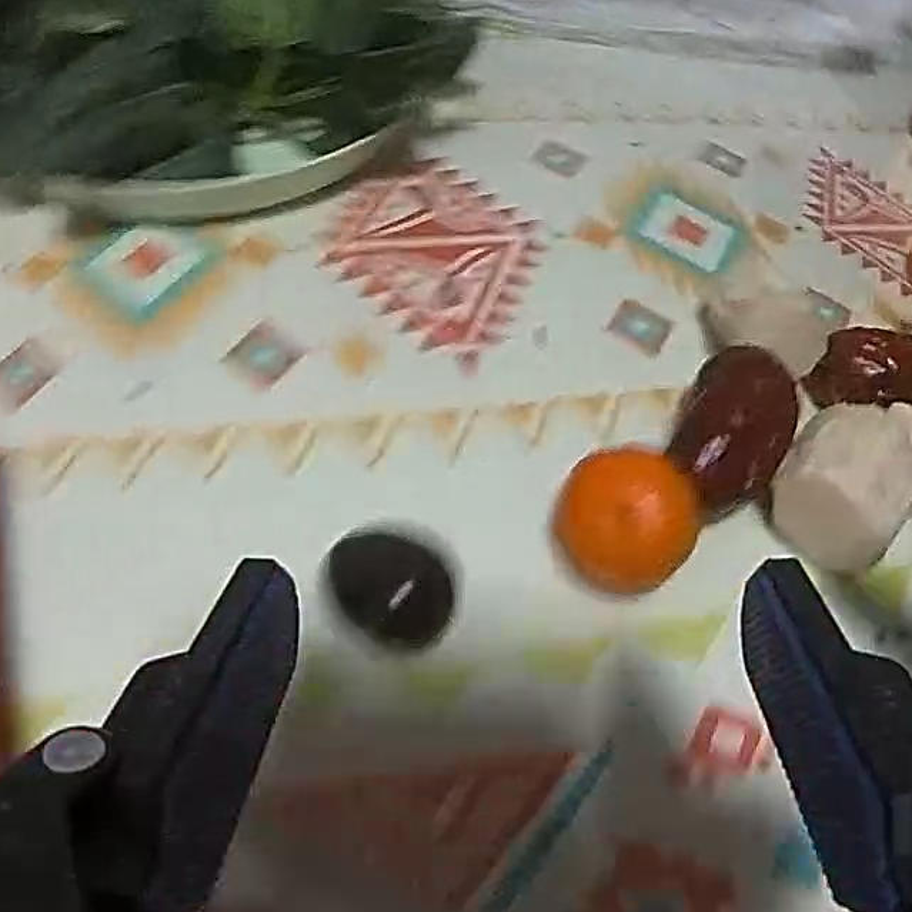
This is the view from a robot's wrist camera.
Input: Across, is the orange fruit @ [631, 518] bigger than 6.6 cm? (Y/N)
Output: N.
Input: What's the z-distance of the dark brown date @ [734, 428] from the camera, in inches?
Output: 8 in.
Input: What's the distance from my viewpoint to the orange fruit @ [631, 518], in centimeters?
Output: 18 cm.
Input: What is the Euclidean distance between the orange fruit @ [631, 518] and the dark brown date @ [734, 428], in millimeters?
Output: 41 mm.
